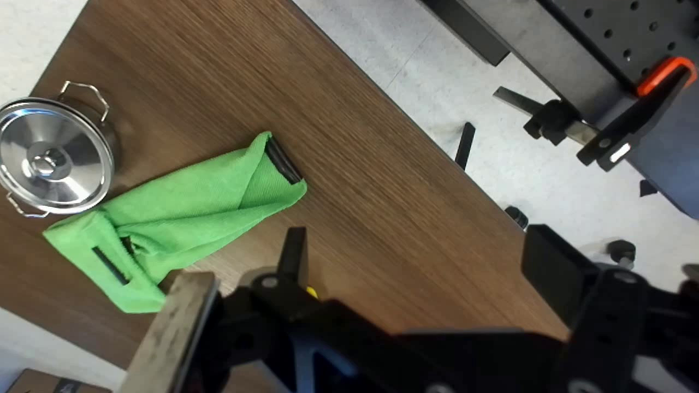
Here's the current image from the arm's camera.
can see the green towel: yes
the black strip at 283,161 z distance from camera: 37 cm
lidded metal pot position in the image: 52,159
